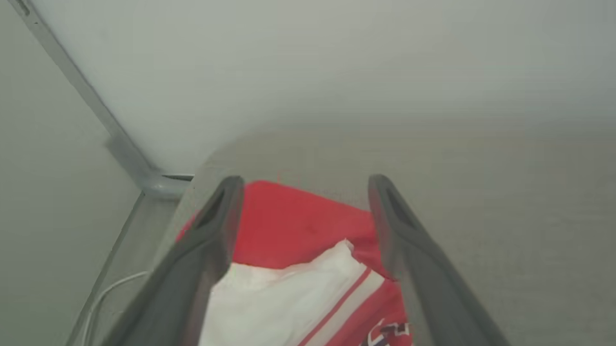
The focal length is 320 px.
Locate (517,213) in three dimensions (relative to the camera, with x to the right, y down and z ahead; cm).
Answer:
(19.1, 3.7, 27.9)

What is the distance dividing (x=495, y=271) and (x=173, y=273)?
259 mm

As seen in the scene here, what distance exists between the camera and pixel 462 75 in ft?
1.507

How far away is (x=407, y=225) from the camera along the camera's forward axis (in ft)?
0.268

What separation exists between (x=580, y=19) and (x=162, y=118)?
2.322 ft

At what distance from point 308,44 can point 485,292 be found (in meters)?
0.400

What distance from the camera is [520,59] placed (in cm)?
42.1

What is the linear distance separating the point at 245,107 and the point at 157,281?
564mm

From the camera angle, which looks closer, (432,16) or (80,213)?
(432,16)

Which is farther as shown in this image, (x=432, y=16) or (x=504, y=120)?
(x=504, y=120)

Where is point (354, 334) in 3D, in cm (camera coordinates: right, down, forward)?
(2.7, 9.3, 18.1)

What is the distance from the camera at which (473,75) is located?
455 mm

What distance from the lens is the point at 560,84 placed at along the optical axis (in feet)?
1.426

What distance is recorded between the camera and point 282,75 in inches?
20.89

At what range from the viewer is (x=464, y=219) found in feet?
0.926

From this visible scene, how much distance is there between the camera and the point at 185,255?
77 millimetres

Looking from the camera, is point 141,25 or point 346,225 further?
point 141,25

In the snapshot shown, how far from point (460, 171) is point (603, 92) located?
0.315 meters

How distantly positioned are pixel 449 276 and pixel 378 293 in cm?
13.9

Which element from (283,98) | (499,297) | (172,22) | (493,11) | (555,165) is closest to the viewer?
(499,297)

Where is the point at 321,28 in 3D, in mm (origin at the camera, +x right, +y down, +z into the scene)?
(19, -212, 452)

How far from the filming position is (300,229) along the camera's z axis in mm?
241

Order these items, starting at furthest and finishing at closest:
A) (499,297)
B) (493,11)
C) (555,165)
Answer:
1. (493,11)
2. (555,165)
3. (499,297)
